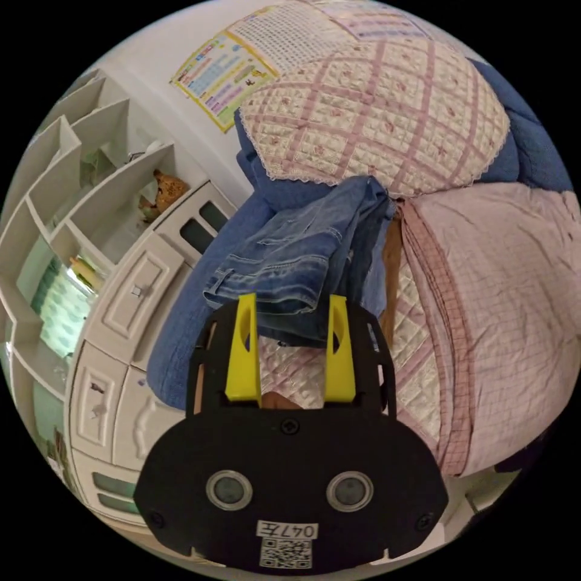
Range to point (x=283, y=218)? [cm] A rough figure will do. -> 71 cm.
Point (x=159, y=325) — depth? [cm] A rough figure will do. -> 82 cm.
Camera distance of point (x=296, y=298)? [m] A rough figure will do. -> 0.26 m.
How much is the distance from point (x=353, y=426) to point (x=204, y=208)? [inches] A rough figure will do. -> 58 in.
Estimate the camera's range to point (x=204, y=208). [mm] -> 1116 mm.
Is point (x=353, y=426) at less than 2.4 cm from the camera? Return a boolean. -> False
